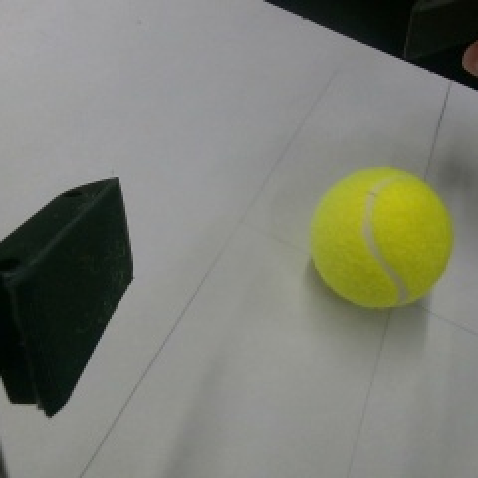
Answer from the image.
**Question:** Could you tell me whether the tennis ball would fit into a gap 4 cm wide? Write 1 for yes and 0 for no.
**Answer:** 0

